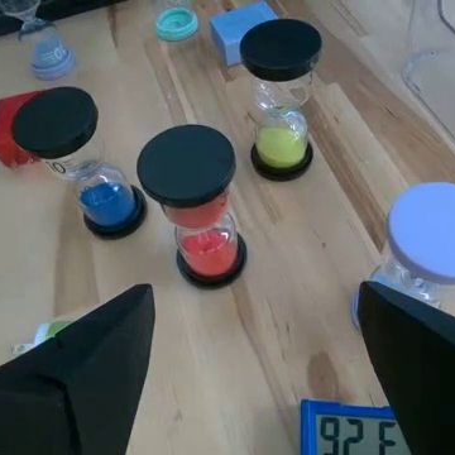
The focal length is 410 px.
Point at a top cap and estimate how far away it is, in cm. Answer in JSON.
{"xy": [56, 120], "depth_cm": 21.5}
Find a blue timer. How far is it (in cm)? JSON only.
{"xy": [345, 430], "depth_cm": 20.2}
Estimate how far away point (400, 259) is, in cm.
16.3
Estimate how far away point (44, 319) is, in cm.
26.5
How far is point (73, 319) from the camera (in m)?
0.263
